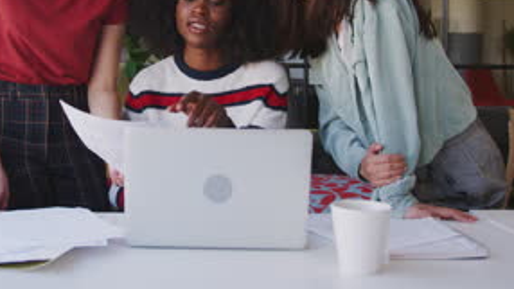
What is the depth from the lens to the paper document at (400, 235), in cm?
113.6
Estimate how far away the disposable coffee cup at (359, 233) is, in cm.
98.0
